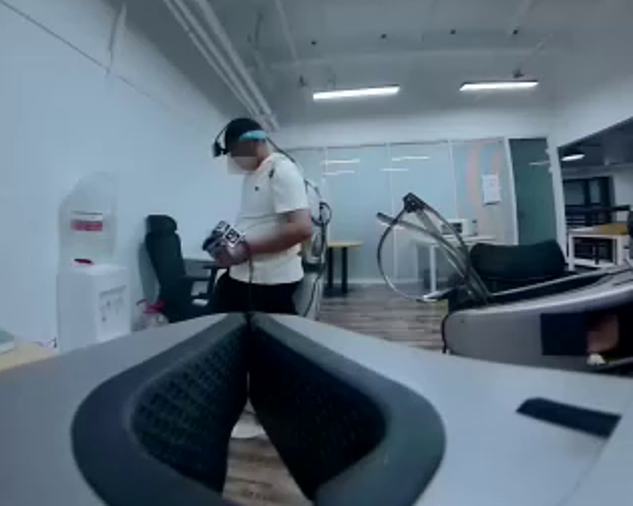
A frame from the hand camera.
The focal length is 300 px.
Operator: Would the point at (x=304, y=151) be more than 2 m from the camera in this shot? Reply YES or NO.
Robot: YES.
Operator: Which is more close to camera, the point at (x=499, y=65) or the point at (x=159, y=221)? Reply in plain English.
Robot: That's the point at (x=159, y=221).
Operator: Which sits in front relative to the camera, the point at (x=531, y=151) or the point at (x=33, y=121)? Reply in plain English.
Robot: Looks like the point at (x=33, y=121).
